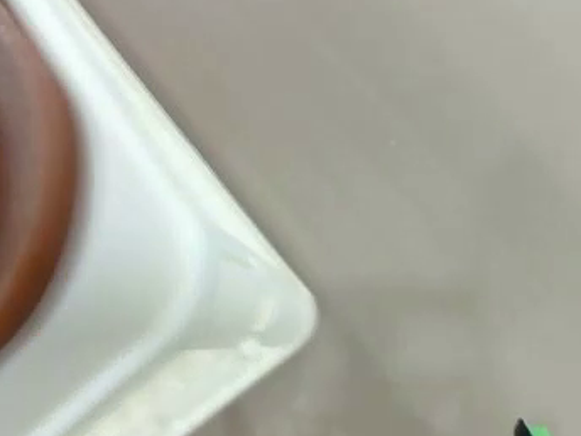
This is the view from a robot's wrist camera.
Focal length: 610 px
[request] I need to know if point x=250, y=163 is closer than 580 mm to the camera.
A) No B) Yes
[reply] B) Yes
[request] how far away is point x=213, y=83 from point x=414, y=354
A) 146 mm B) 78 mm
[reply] A) 146 mm
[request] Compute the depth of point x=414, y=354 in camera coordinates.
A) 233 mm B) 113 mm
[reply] A) 233 mm
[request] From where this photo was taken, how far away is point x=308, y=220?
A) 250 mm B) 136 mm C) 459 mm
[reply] A) 250 mm
